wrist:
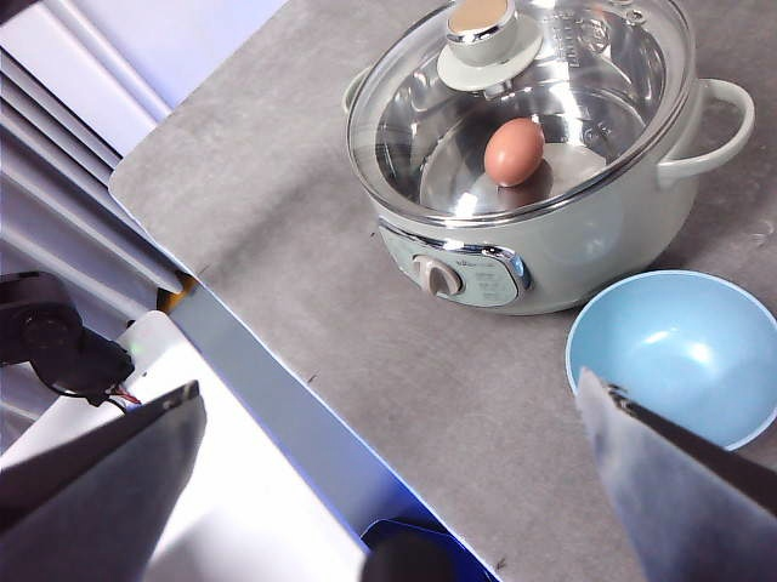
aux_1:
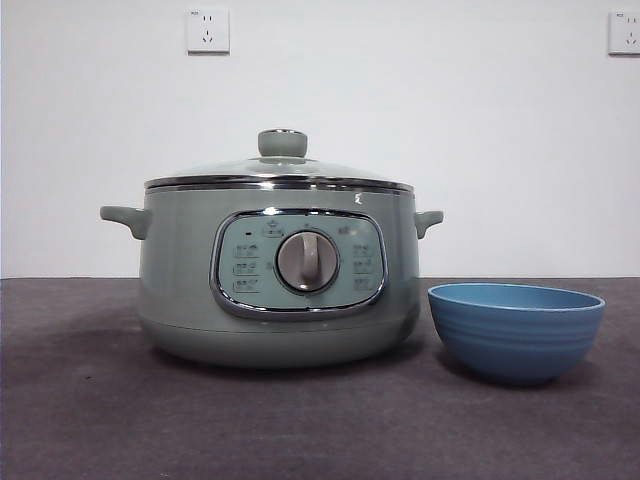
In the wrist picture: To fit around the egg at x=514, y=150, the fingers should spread 45 mm.
